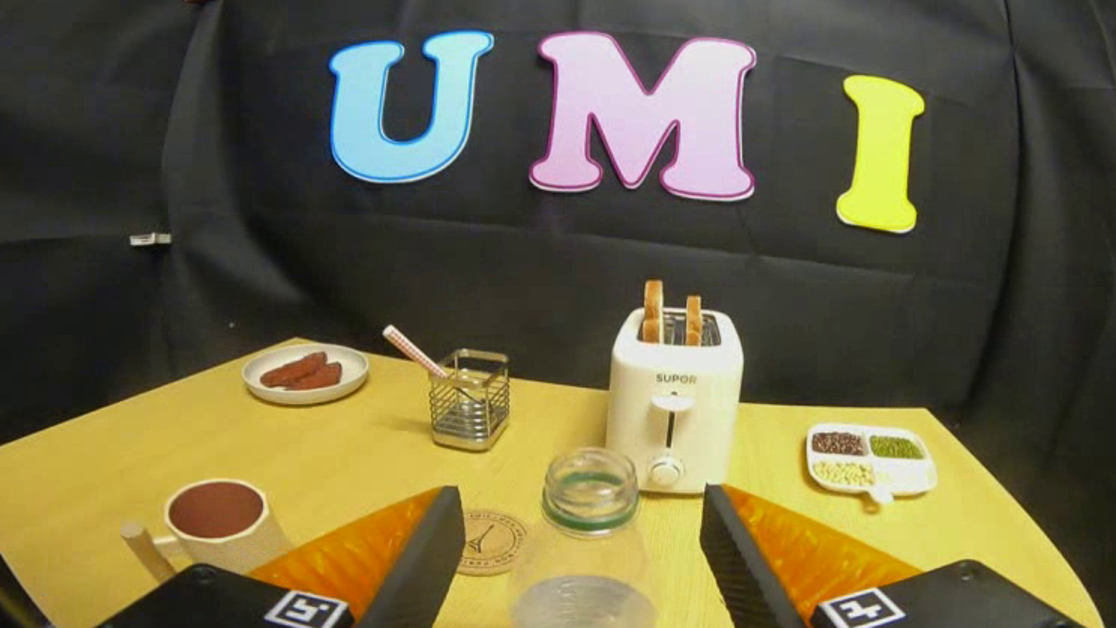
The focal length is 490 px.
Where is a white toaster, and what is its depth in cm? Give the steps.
Position in the image: (673, 382)
Edge pixels: (608, 395), (738, 405)
Span in the image = √((738 − 608)² + (405 − 395)²) = 130 px
Real span ≈ 11.6 cm
Depth = focal length × real span / span in the image = 490 × 11.6 / 130 = 43.7 cm
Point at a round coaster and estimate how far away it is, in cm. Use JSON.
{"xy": [493, 532], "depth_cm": 35.9}
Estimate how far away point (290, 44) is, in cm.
75.7
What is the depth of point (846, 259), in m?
0.701
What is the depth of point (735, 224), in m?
0.710
